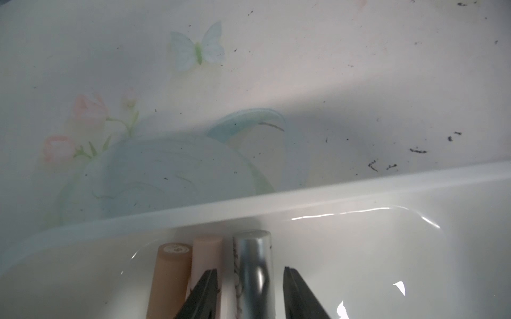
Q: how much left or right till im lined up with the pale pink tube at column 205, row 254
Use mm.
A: 26 millimetres left
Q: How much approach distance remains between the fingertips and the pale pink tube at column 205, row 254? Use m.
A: approximately 0.011 metres
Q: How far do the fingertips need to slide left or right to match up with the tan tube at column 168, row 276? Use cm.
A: 4.8 centimetres left
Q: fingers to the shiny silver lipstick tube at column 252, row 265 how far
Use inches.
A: approximately 0.3 inches
